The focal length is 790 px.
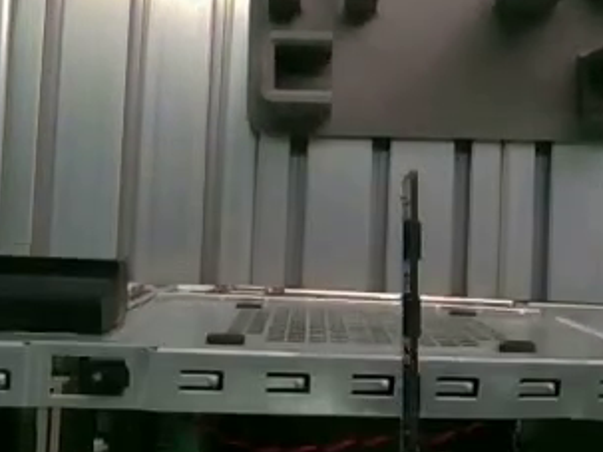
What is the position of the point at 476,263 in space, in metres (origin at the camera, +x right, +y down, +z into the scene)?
(0.084, 0.018, 0.375)

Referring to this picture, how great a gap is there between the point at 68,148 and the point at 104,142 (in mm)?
17

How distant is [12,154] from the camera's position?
0.375m

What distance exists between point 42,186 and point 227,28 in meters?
0.113

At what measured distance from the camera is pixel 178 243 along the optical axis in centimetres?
37.5

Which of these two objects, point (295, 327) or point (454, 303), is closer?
point (295, 327)

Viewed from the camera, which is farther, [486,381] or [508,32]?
[508,32]

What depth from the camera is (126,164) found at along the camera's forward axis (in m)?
0.375

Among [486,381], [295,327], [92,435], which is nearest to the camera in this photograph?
[486,381]

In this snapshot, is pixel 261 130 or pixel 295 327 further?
pixel 261 130

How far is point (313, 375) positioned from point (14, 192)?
22.4 cm

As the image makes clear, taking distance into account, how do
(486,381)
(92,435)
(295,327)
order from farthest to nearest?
1. (92,435)
2. (295,327)
3. (486,381)

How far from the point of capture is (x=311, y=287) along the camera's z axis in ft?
1.229

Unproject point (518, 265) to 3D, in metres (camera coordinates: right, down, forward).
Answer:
(0.105, 0.019, 0.375)

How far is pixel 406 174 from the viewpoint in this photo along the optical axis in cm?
37.3

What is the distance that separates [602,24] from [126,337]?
0.273m

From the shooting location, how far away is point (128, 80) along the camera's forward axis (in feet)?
1.233

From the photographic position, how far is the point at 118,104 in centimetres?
37.6

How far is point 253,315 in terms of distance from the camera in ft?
0.929

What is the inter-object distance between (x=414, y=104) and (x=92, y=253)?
0.166 meters

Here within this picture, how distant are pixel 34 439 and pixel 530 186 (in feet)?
0.832

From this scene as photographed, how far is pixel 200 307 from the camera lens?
11.98 inches

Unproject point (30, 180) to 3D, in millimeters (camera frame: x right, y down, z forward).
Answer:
(-125, -22, 375)
